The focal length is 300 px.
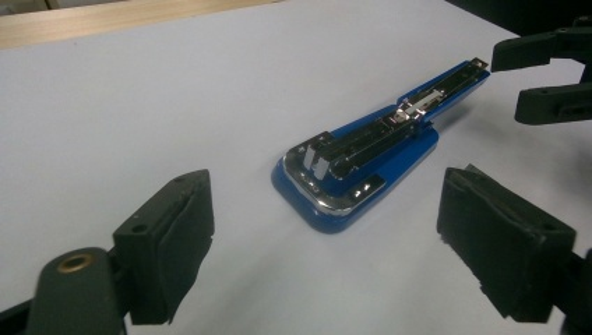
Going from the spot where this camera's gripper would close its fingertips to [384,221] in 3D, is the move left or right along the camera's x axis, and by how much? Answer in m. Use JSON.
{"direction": "right", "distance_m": 0.044}

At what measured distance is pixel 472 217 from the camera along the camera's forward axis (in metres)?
0.079

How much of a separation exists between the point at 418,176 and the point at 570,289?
0.514 feet

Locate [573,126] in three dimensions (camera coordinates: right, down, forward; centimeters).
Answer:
(28.1, -4.1, 30.3)

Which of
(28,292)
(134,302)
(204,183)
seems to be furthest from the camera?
(28,292)

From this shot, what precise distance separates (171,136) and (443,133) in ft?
0.698

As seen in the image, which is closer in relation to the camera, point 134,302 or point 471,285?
point 134,302

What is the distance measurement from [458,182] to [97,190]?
170mm

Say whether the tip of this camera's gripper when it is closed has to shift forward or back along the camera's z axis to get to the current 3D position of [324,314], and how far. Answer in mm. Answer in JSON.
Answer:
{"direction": "forward", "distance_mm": 28}

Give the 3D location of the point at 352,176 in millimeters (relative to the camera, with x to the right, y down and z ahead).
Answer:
(34, 6, 178)

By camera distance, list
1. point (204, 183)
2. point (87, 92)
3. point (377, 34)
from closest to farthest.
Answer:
point (204, 183) → point (87, 92) → point (377, 34)

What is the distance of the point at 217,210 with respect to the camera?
167 millimetres

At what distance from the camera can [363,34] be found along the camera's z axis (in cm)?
35.3

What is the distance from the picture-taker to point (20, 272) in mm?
129

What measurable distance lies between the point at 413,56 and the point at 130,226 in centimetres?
35.0

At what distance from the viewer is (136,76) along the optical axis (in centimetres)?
22.7

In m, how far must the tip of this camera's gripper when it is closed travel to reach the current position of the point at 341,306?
0.070

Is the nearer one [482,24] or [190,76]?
[190,76]

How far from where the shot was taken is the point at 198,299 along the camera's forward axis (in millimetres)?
135

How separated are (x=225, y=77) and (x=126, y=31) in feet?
0.341

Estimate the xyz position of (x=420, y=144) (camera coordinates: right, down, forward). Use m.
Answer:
(0.093, -0.017, 0.222)

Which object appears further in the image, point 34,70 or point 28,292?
point 34,70

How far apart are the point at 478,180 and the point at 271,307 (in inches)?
4.06

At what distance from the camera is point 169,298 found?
0.222ft

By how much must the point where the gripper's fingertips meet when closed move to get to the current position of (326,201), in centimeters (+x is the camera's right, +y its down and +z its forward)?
(0.6, 1.2, 5.2)

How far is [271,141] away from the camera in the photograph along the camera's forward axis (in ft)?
0.685

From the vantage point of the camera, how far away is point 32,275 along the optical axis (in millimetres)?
129
